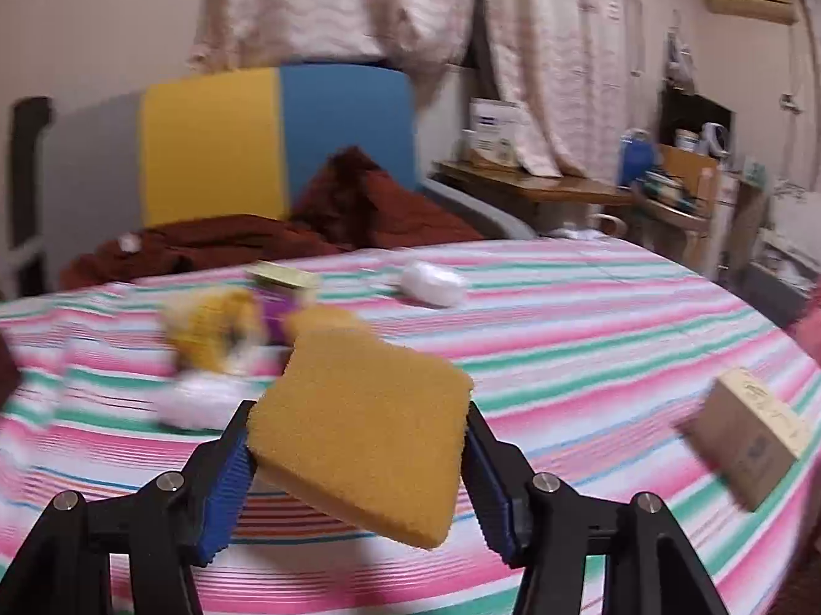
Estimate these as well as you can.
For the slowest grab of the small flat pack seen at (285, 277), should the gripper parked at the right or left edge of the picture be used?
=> Right
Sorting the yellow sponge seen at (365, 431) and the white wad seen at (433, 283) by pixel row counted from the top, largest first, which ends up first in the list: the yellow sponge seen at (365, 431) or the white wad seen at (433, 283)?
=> The yellow sponge
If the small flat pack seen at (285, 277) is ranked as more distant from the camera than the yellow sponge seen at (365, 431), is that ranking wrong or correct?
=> Correct
